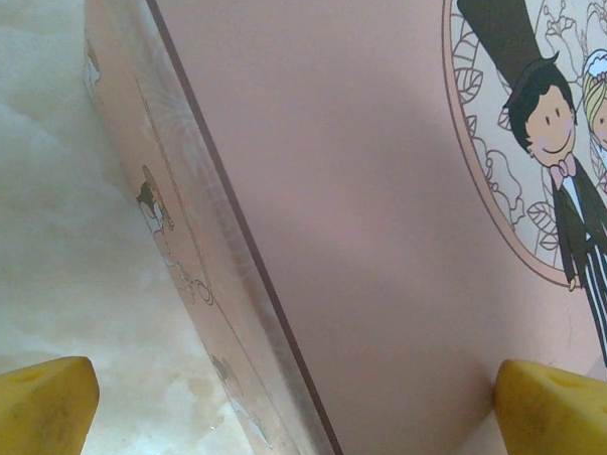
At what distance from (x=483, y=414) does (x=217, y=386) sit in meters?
0.091

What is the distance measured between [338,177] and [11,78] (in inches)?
4.38

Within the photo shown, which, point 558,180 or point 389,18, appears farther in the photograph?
point 558,180

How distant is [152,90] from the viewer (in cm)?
8.0

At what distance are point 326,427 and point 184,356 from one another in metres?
0.078

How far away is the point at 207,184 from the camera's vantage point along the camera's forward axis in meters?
0.075

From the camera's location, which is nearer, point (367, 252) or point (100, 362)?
point (367, 252)

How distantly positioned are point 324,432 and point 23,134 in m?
0.124

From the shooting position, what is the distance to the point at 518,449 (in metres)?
0.085

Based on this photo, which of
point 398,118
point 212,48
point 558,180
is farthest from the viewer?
point 558,180

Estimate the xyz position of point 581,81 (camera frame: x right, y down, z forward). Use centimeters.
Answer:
(9.1, -4.8, 13.3)

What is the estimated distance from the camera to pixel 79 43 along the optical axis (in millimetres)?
131

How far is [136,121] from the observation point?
0.100m

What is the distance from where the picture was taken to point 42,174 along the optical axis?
123mm

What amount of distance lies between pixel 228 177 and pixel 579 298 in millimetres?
115

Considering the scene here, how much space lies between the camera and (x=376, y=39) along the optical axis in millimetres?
94

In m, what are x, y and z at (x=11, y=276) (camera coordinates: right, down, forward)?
(-0.090, 0.015, 0.117)

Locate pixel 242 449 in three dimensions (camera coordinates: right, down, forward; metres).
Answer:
(-0.024, 0.085, 0.149)

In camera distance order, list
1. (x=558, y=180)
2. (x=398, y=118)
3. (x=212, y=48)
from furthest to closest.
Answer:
(x=558, y=180) → (x=398, y=118) → (x=212, y=48)

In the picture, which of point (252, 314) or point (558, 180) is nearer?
point (252, 314)

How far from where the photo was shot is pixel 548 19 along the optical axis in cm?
12.6

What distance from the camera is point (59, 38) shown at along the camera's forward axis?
12.8 centimetres

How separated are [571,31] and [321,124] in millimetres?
104
